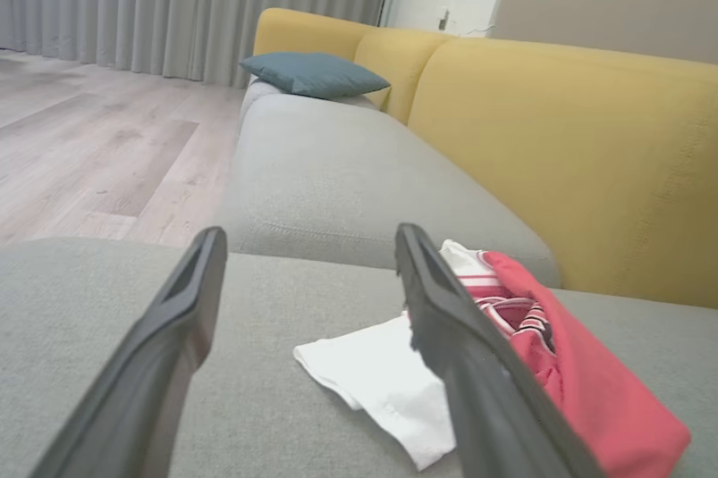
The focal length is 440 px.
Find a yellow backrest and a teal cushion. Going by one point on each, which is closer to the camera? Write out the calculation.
Yellow backrest: at (654, 156), depth ≈ 63.0 cm
Teal cushion: at (321, 76), depth ≈ 170.1 cm
Comparison: 63.0 < 170.1
Answer: yellow backrest
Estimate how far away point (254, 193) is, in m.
0.720
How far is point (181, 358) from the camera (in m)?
0.075
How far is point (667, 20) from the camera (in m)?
0.980
